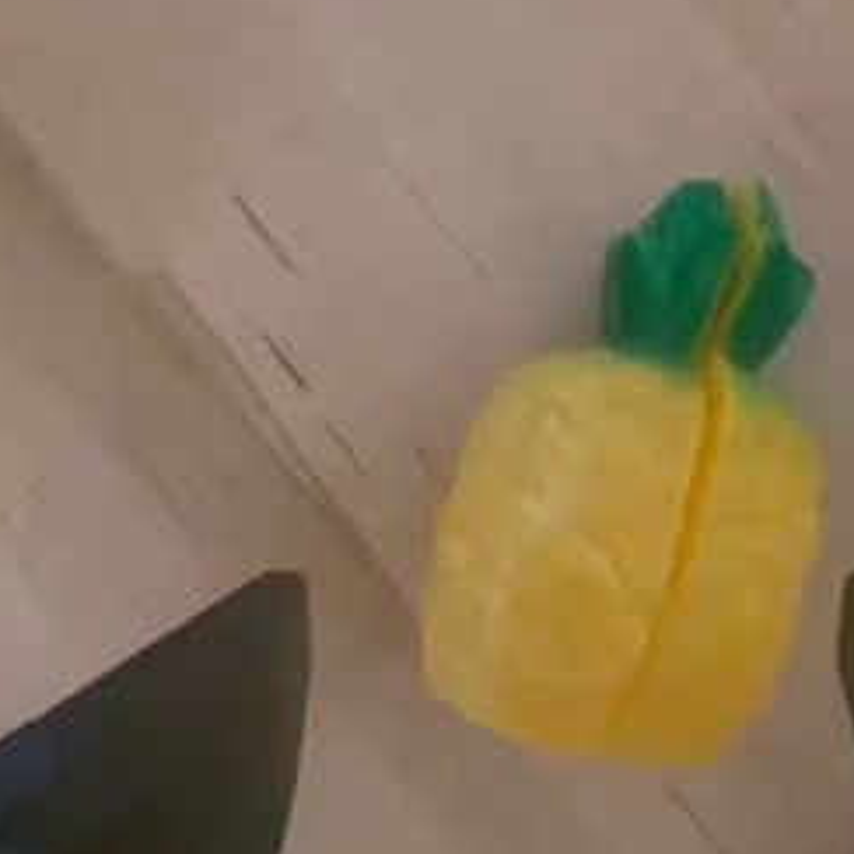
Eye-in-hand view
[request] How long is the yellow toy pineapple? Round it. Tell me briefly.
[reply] 8 centimeters or so.
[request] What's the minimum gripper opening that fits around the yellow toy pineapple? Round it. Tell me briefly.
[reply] Just about 4 centimeters.
